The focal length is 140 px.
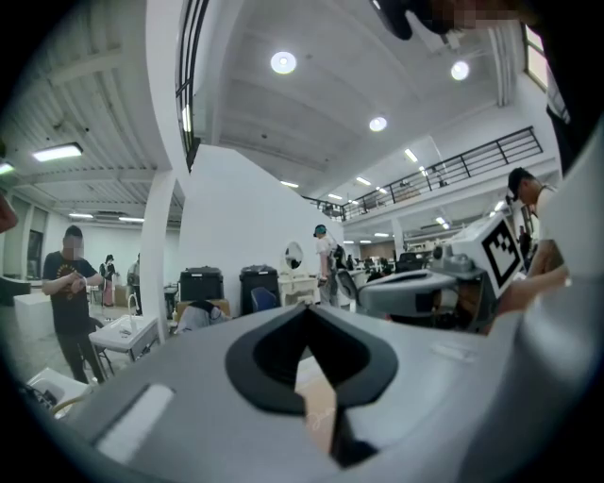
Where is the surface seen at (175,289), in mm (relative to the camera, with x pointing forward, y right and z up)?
(2375, -2733, -1172)

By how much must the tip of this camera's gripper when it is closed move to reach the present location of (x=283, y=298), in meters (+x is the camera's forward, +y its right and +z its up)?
(2.290, -0.319, -1.078)

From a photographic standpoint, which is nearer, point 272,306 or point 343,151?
point 272,306

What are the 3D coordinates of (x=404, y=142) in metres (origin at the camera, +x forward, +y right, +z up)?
(3.618, 3.450, 3.095)

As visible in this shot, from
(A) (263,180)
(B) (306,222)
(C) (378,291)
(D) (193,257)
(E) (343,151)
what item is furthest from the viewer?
(E) (343,151)

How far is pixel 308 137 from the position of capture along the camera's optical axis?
4.743m

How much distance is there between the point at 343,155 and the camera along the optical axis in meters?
5.580

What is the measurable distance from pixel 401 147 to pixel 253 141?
17.596 feet

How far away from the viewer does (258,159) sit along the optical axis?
568.8 centimetres

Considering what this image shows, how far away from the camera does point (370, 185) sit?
707.2 cm

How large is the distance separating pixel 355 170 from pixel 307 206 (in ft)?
11.806

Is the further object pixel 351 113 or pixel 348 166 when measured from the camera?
pixel 348 166

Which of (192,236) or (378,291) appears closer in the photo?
(378,291)

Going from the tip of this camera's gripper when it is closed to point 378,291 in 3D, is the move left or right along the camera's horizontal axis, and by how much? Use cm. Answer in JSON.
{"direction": "right", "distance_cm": 7.4}

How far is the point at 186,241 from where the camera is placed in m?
2.030

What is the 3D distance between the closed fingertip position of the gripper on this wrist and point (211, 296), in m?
1.996

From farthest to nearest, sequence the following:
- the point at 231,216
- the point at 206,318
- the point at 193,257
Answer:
the point at 231,216, the point at 193,257, the point at 206,318

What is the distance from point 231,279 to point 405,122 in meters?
6.372

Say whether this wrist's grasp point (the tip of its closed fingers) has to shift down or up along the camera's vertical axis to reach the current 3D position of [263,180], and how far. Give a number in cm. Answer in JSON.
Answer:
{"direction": "up", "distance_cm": 125.3}

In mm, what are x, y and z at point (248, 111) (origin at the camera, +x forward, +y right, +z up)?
(3524, -1668, 3952)

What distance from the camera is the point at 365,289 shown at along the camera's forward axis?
6.05 inches

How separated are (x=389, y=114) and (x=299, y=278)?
18.265ft

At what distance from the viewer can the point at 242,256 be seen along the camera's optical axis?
249.2cm

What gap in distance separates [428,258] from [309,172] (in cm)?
609.2

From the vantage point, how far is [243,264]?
2.476 m

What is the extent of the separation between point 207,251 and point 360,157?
19.689 feet

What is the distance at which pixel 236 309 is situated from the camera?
2.267 m
